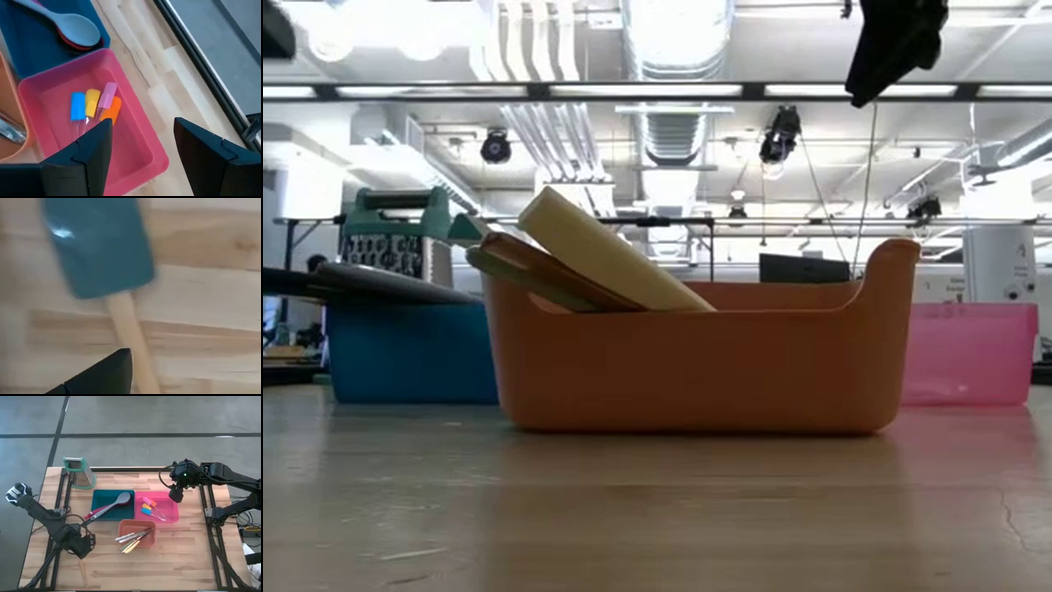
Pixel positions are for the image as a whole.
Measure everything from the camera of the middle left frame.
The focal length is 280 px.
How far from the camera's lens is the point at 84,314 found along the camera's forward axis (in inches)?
8.89

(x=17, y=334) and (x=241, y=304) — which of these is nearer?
(x=241, y=304)

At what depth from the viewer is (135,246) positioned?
0.199m

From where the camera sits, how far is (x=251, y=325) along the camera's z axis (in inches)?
8.23

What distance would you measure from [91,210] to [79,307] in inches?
2.86

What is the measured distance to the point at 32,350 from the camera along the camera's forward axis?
24.1cm

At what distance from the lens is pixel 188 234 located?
19.7 cm

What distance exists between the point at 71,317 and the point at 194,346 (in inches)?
3.92

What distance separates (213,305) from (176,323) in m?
0.032

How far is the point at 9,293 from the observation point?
0.753 ft

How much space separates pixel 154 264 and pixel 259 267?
0.254 ft

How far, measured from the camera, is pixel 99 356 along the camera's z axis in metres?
0.234

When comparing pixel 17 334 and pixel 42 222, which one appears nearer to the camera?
pixel 42 222

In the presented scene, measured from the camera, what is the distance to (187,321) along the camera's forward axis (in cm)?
21.5

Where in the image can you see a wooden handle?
(133,348)

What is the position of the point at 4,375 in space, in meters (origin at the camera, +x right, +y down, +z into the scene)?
(-0.104, 0.067, 0.252)

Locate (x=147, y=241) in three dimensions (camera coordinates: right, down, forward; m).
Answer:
(0.012, -0.038, 0.199)
